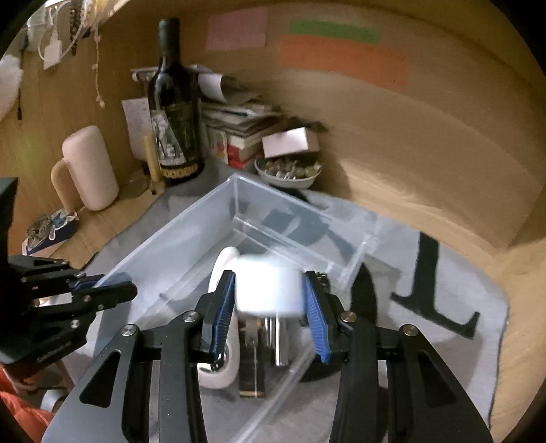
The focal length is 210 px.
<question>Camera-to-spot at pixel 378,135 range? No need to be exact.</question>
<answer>28 cm</answer>
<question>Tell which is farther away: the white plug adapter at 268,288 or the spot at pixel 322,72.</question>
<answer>the spot at pixel 322,72</answer>
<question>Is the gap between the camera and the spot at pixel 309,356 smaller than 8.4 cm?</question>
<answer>no</answer>
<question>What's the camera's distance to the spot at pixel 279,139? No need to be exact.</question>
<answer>30 cm</answer>
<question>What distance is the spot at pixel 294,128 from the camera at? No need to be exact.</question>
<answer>29 cm</answer>
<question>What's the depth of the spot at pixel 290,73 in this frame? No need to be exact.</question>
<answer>29 cm</answer>
